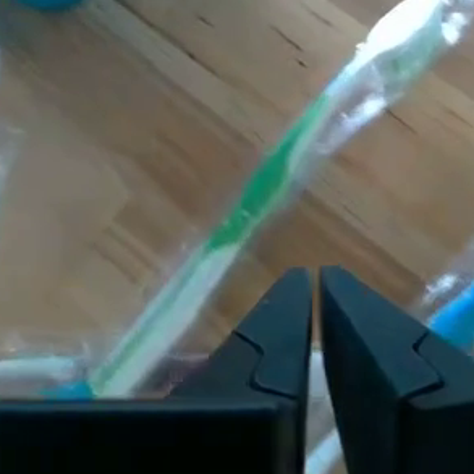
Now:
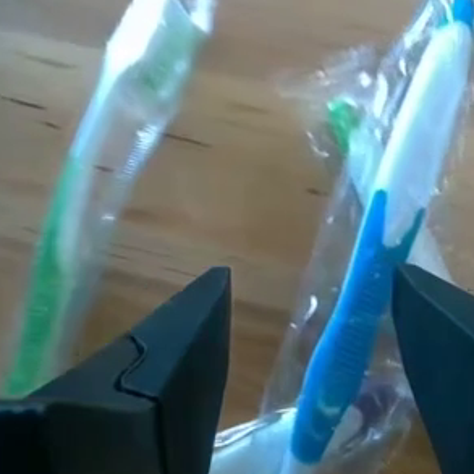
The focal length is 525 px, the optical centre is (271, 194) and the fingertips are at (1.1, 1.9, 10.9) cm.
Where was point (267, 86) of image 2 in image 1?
out of view
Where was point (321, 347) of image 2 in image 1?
[445, 311]
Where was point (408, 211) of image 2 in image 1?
out of view
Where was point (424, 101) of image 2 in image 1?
out of view
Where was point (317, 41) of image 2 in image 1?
out of view
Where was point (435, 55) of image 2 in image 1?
out of view
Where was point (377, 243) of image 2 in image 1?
out of view
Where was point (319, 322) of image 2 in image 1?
[446, 297]
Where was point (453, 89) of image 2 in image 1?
out of view
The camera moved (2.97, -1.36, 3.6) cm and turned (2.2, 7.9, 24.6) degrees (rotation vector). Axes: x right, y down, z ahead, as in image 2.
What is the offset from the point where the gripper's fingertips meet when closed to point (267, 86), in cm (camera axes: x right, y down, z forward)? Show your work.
Same point in image 1: out of view, so can't triangulate
Depth ~ 14.6 cm
Right of the camera = (x - centre x) * depth / focal length = (267 - 271) * 14.6 / 525 = -0.1 cm
Down from the camera = (y - centre y) * depth / focal length = (86 - 194) * 14.6 / 525 = -3.0 cm
Offset = (right, down, depth) - fingertips = (-0.1, -3.0, 14.6) - (1.1, 1.9, 10.9) = (-1.2, -4.9, 3.7) cm
Would closing now pinch that exact spot? no
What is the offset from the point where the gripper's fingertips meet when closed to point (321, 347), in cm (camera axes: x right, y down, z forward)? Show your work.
Same point in image 1: (445, 311)
Lens distortion: small
Corrected for the turn = (445, 311) rotated by (-2.2, -7.9, -24.6) degrees = (406, 261)
Disparity in y = 261 - 347 = -86 px
Pixels from centre = 261 - 194 = 67 px
Depth = (focal length * move down - pixels from centre * move ahead) / disparity = (525 * (-1.36) - 67 * 3.6) / (-86) = (-714 - 241.2) / (-86) = -955.2 / (-86) = 11.1 cm
Right of the camera = (x - centre x) * depth / focal length = (321 - 271) * 11.1 / 525 = 1.1 cm
Down from the camera = (y - centre y) * depth / focal length = (347 - 194) * 11.1 / 525 = 3.2 cm
Offset = (right, down, depth) - fingertips = (1.1, 3.2, 11.1) - (1.1, 1.9, 10.9) = (0.0, 1.3, 0.2) cm
Would closing now pinch that exact spot? maybe
